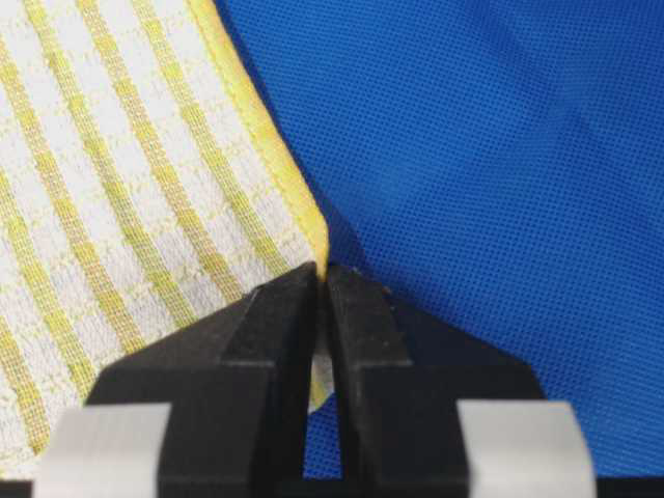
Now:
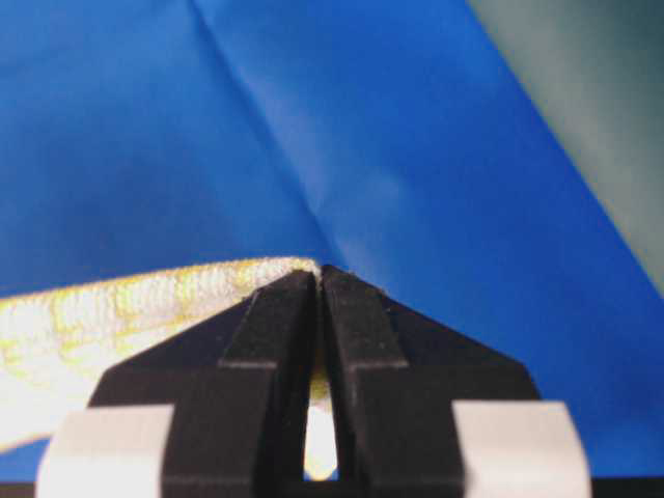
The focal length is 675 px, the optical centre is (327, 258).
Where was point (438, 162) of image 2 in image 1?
out of view
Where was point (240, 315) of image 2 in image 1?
on the gripper
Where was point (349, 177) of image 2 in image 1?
out of view
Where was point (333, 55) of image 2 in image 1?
out of view
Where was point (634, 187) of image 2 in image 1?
out of view
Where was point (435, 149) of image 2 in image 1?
out of view
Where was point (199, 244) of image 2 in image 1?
out of view
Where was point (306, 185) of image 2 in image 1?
out of view
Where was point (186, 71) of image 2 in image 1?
out of view
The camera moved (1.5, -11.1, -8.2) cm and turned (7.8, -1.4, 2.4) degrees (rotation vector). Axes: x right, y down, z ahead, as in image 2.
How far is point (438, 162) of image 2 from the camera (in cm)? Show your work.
In image 1: out of view, so can't triangulate
Estimated depth ≈ 31.5 cm
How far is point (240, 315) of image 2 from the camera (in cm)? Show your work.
In image 1: it moves with the camera, so can't triangulate
Estimated depth ≈ 11.1 cm
